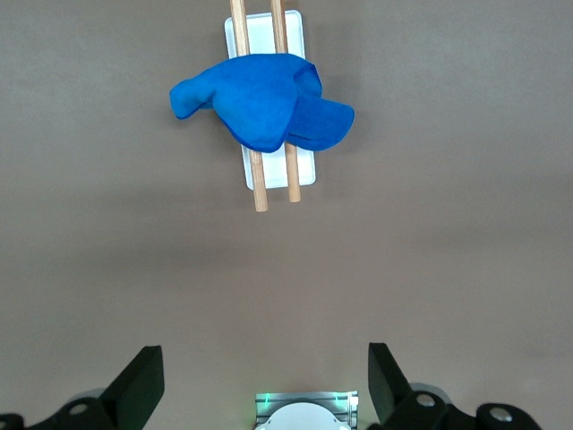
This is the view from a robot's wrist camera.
How far is pixel (238,284) from me, looking through this camera? A rough figure will do. -> ~0.58 m
Not the pixel distance, the real one: how far is pixel (42,253) from pixel (399,241)? A rough figure will do. -> ~0.59 m
Depth reading at pixel (42,253)? A rough figure will do. -> ~0.57 m
So which is further, pixel (305,141) or pixel (97,218)? -> pixel (97,218)
I want to know how far pixel (399,241) is from the camera. A rough figure will do. -> ~0.56 m
How far from the camera would you say pixel (161,63) is? A rough figure will do. -> ~0.49 m
